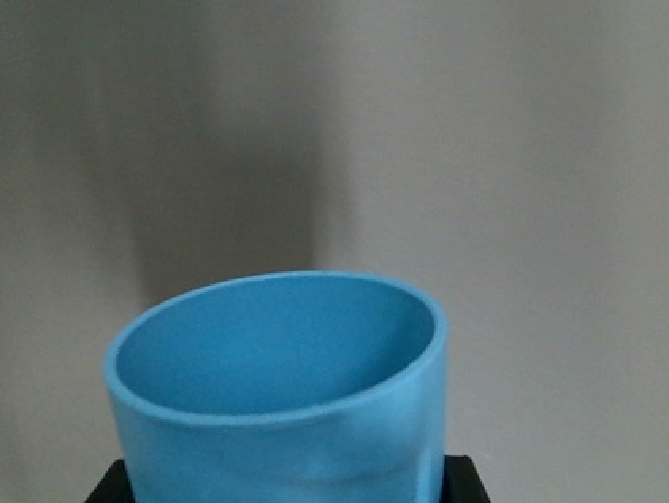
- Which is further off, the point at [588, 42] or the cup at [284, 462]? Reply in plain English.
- Between the point at [588, 42] and the cup at [284, 462], the one lying at greater depth is the point at [588, 42].
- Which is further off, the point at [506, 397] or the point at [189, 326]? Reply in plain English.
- Between the point at [506, 397] and the point at [189, 326], the one lying at greater depth is the point at [506, 397].
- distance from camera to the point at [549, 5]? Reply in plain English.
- From the viewpoint of this photo, the point at [549, 5] is 23.6 cm away.
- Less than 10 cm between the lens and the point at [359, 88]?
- Nope.
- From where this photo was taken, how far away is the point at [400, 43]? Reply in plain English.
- The camera depth at the point at [400, 43] is 23.3 cm.
